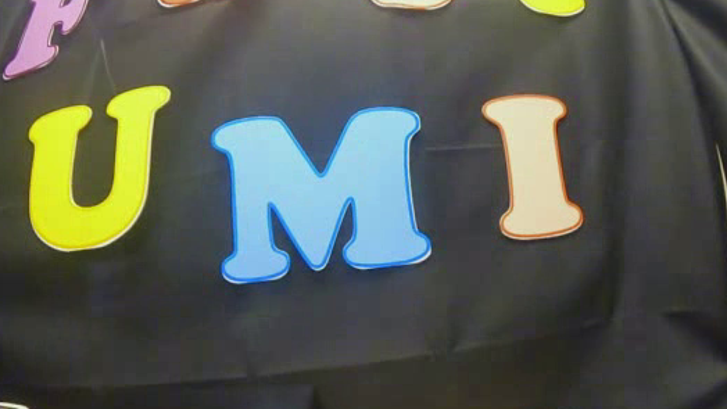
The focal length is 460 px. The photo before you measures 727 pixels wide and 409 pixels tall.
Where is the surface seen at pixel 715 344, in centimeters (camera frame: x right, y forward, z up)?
(66.5, 61.5, -28.5)

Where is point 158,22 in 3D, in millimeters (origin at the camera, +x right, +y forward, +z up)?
(-412, 737, 410)

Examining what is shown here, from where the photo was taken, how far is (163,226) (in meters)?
0.68

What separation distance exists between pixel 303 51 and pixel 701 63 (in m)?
0.78

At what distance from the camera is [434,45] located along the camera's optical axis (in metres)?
0.73

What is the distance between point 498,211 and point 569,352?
303 millimetres

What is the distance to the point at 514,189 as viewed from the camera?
69.7cm

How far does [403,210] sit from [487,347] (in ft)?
0.93

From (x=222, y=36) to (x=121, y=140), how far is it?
0.871 feet

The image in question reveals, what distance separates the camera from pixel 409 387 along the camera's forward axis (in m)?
0.64

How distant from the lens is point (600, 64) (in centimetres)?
74.7

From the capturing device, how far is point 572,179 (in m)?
0.70

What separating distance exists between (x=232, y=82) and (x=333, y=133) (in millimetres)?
210

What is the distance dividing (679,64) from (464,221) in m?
0.61

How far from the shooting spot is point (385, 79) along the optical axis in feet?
2.36

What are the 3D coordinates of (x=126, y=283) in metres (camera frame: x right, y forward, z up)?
(-0.403, 0.663, -0.129)

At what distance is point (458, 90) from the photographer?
72.1 centimetres

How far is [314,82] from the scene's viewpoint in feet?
2.35
